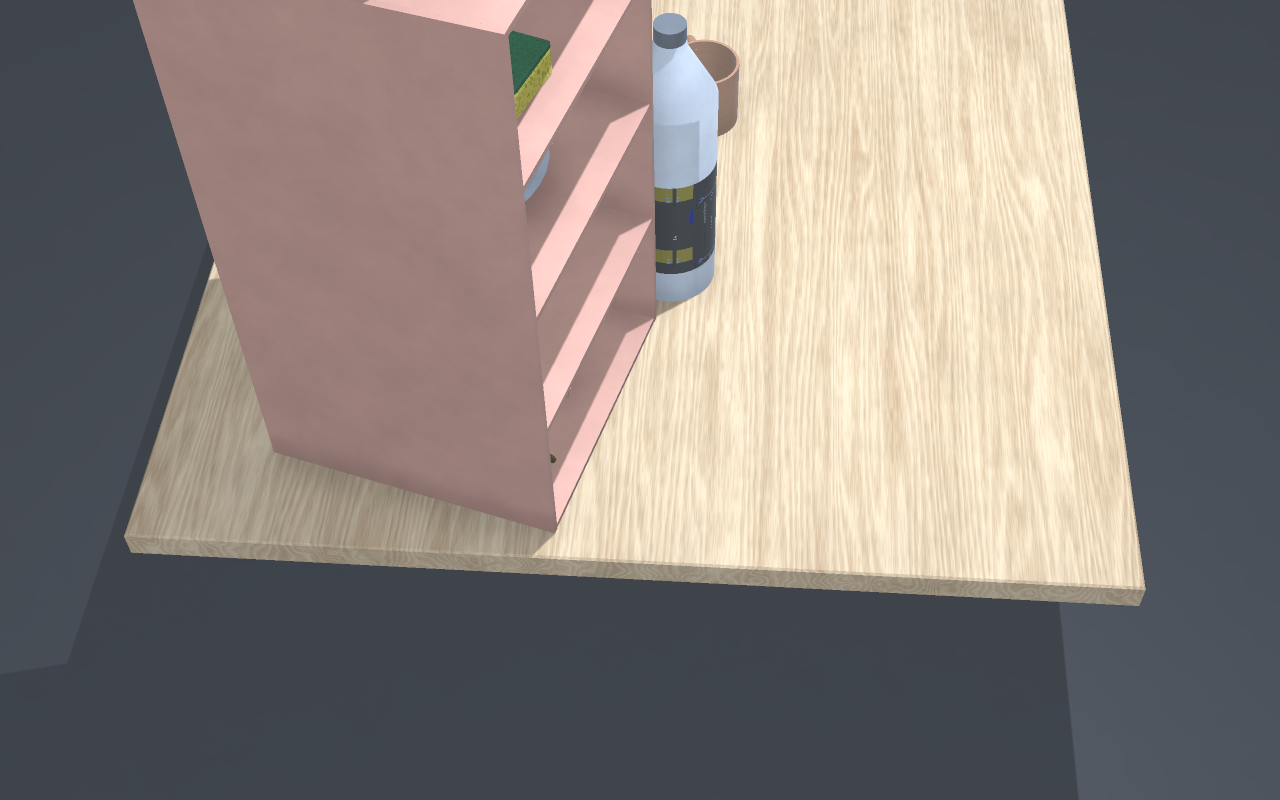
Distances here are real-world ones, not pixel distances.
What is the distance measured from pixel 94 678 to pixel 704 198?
1.117 metres

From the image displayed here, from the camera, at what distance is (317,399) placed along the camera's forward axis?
4.770 feet

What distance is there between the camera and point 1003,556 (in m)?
1.461

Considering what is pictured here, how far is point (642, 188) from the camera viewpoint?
1507 millimetres

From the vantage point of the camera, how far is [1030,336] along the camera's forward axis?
5.323ft

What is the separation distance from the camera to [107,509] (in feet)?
7.634

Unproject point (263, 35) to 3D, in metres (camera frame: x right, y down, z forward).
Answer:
(-0.257, -0.249, 1.130)

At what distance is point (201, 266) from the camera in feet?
8.606

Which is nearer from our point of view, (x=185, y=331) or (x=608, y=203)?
(x=608, y=203)

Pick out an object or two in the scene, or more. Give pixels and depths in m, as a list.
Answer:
- bottle (683, 163): 1.518 m

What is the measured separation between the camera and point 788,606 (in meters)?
2.206

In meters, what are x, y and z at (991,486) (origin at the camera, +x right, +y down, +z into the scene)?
(0.320, 0.079, 1.509)

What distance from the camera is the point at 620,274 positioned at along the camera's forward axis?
1488mm

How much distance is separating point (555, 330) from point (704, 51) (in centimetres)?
50.5

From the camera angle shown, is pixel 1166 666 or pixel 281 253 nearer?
pixel 281 253

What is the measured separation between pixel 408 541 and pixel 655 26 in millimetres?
505

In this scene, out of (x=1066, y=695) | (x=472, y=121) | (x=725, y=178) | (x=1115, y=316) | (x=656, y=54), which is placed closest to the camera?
(x=472, y=121)

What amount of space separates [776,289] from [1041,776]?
776 mm
